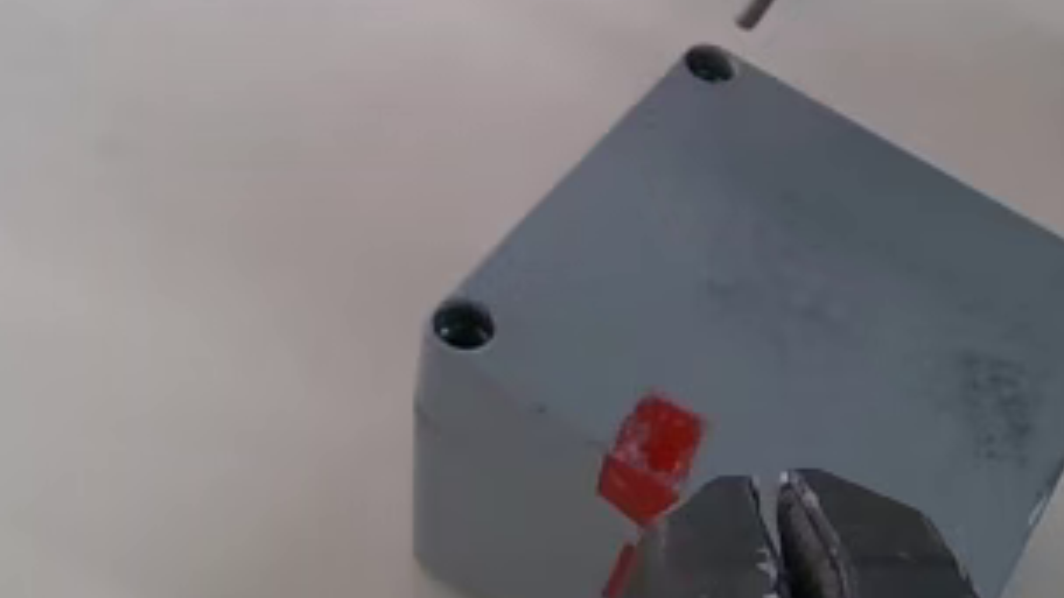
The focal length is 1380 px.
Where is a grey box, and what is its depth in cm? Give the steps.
Pixel: (750, 288)
Opposite edges: (483, 262), (1015, 559)
Apparent size = √((1015 - 483)² + (559 - 262)²) = 609 px
Physical size ≈ 7.6 cm
Depth = focal length · physical size / apparent size = 1380 · 7.6 / 609 = 17.2 cm
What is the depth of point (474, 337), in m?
0.17
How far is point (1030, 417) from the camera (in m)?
0.18
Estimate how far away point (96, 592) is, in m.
0.20
